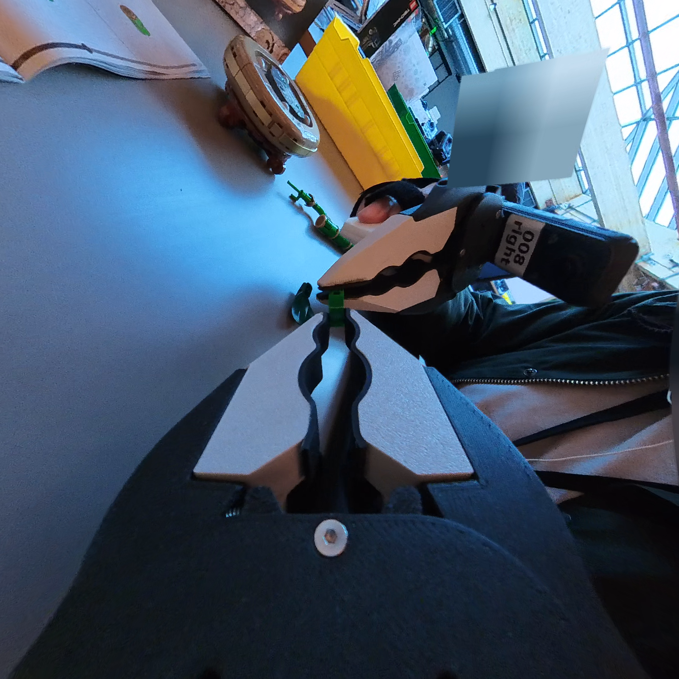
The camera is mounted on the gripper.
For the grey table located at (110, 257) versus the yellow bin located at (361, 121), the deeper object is the yellow bin.
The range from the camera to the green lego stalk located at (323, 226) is 13 in.
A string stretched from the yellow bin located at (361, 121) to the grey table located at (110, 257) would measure 20 in.
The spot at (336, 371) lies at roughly 10 in from the camera.
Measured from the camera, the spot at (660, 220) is 195 in away.
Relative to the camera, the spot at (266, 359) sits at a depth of 4 in.
